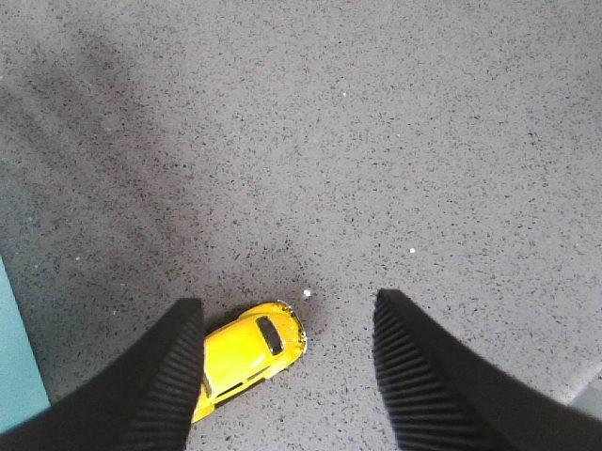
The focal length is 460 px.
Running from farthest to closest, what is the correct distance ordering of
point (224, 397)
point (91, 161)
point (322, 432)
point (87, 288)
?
point (91, 161), point (87, 288), point (322, 432), point (224, 397)

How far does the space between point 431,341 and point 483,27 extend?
419 millimetres

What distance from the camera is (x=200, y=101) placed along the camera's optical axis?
41.9cm

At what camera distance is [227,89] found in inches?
16.62

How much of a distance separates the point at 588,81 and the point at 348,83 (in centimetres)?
21.2

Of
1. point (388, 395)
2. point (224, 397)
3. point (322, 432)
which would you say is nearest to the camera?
point (388, 395)

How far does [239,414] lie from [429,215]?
0.21m

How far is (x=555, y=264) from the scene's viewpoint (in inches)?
14.30

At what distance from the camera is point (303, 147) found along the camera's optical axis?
0.40m

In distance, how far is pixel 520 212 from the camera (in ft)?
1.24

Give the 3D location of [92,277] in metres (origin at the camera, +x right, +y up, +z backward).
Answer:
(-0.165, -0.057, -0.366)

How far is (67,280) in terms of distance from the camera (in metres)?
0.36

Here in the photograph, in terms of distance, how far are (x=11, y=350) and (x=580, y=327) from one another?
40.5 centimetres

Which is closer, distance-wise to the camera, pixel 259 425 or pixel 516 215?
pixel 259 425

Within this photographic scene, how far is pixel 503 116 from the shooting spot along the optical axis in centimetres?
40.3

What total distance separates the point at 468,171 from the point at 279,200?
160mm

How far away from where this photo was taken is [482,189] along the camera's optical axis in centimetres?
38.3

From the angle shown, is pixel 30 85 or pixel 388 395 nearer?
pixel 388 395

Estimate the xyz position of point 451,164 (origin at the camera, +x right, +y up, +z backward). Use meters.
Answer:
(0.127, 0.034, -0.391)

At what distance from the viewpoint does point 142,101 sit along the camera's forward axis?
0.42 m

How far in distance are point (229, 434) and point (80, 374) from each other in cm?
11.8

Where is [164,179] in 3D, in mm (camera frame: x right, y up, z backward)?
(-117, 21, -394)

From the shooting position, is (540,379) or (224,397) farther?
(540,379)
